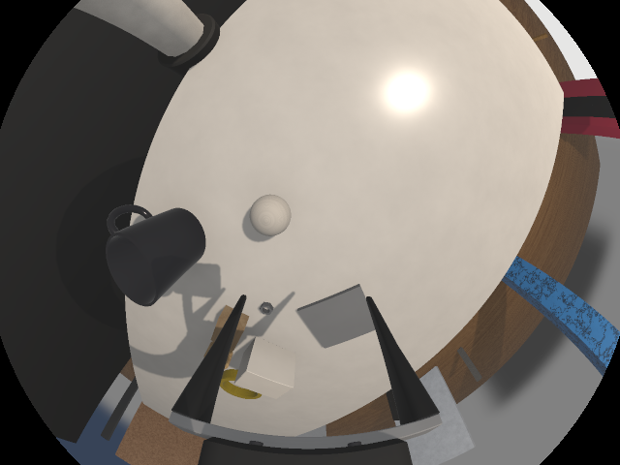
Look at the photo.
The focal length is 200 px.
[request] How far laterally do the gripper fingers have to travel to be aligned with the roll of tape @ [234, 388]?
[reply] 164 millimeters to the left.
[request] How far laterally do the gripper fingers have to travel to be aligned with the block @ [223, 320]?
[reply] 114 millimeters to the left.
[request] How far laterally do the gripper fingers have to travel to be aligned with the tile @ [338, 317]?
[reply] 43 millimeters to the right.
[request] How far laterally do the gripper fingers have to travel to be aligned with the mug?
[reply] 135 millimeters to the left.
[request] How far laterally do the gripper fingers have to travel to be aligned with the ball?
[reply] 33 millimeters to the left.
